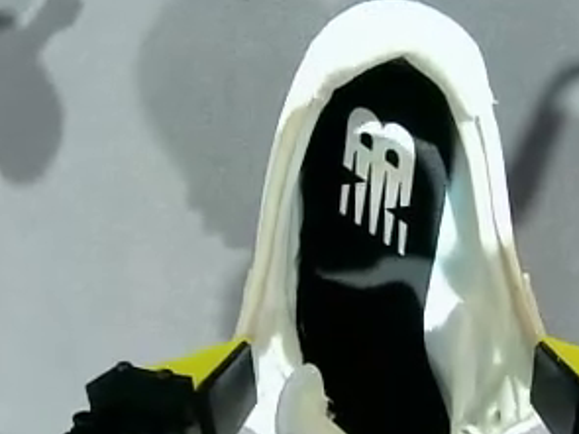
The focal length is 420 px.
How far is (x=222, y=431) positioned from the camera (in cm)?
9.3

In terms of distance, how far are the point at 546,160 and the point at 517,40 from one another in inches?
2.78

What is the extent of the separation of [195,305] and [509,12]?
0.799 ft

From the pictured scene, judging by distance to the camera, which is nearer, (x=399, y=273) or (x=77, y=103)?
(x=399, y=273)

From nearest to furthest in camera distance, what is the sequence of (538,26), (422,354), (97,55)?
(422,354) → (538,26) → (97,55)

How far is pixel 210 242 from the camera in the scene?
0.227 meters

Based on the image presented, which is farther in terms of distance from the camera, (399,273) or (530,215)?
(530,215)

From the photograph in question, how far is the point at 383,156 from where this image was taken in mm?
165

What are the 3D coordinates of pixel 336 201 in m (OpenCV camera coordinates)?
(0.019, -0.007, 0.171)

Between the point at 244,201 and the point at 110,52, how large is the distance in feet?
0.408

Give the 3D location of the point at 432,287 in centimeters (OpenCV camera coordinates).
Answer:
(5.9, 3.0, 16.6)

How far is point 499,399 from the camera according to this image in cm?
11.4

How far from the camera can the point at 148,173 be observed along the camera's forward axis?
22.8 cm

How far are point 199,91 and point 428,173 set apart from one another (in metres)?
0.131

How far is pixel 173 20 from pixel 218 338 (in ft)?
0.597

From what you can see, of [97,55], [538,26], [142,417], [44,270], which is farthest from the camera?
[44,270]

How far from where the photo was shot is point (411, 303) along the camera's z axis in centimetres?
16.8

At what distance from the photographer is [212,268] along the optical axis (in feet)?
0.752

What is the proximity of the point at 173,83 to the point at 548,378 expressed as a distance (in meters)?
0.220

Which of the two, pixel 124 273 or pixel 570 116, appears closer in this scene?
pixel 570 116

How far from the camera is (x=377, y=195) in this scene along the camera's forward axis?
0.554 ft

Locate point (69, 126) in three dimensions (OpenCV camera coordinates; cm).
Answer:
(-14.1, -5.3, 23.2)

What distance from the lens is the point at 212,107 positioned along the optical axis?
0.218 m
